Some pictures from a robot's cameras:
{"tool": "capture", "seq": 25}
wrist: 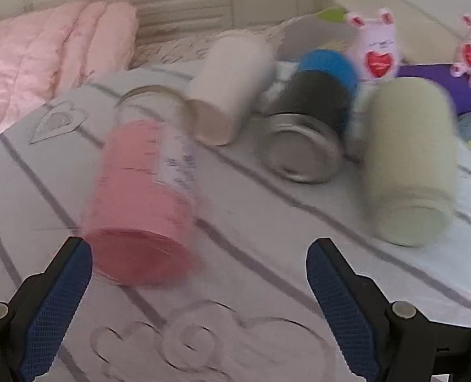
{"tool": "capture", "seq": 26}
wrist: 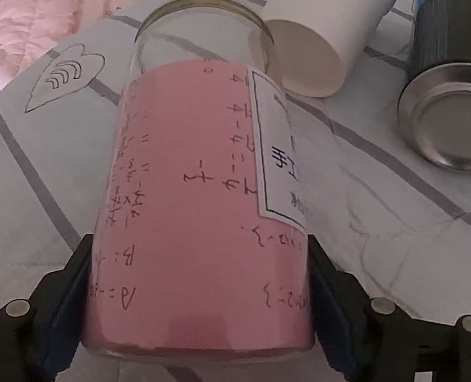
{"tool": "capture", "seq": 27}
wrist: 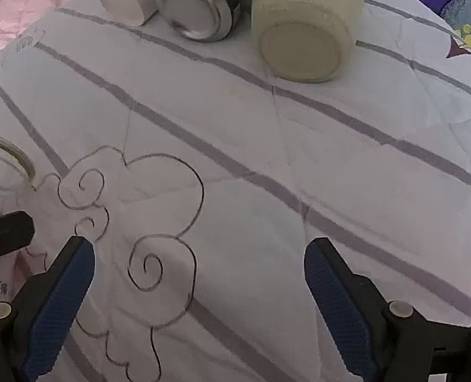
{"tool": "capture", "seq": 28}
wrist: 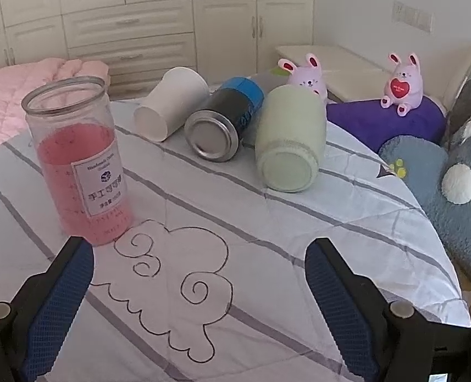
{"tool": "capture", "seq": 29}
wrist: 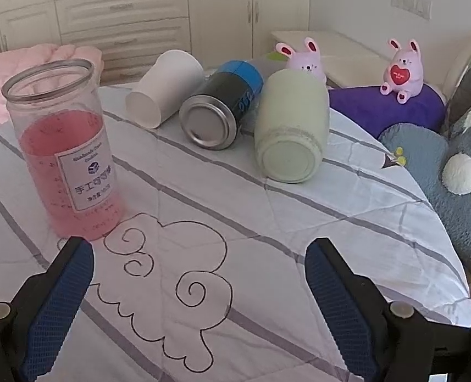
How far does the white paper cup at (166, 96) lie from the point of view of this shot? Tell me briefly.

37.0 cm.

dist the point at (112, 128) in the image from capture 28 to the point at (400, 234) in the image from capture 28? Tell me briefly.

Looks like 26.1 cm.

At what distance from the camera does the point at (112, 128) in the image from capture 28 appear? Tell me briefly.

I'd estimate 24.8 cm.

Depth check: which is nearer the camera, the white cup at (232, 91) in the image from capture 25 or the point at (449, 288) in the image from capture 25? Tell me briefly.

The point at (449, 288) in the image from capture 25, by the look of it.

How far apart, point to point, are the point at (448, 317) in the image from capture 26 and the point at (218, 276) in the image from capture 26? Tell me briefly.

They're about 10.0 cm apart.

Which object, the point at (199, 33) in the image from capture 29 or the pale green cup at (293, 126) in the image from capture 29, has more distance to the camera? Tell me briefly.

The point at (199, 33) in the image from capture 29 is farther.

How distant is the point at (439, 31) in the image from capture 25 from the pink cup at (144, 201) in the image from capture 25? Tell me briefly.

The distance is about 141.6 cm.

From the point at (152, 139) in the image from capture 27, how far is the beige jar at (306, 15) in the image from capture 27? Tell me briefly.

Somewhere around 11.6 cm.

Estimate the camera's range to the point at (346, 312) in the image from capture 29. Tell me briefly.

Looks like 8.4 cm.

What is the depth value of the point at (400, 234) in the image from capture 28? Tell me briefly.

About 27.9 cm.

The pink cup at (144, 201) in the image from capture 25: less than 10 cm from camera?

No.

